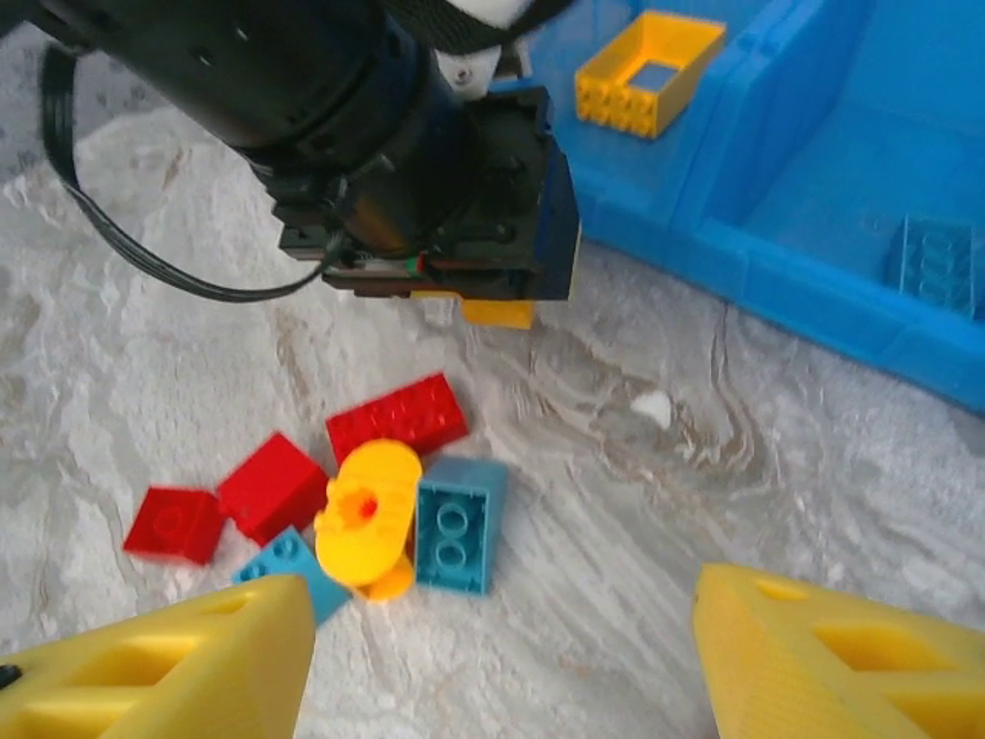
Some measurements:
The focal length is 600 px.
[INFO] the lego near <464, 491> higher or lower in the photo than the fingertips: Higher.
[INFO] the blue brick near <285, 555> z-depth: 248 mm.
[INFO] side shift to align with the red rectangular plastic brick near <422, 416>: Left by 35 mm.
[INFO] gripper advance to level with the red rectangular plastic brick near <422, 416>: 185 mm.
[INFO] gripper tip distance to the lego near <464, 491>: 163 mm.
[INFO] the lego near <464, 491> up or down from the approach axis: Down.
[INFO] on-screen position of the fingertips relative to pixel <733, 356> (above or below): Below.
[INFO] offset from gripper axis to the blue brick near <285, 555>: Left by 87 mm, then down by 103 mm.
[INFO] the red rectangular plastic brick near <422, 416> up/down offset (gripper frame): Down by 73 mm.
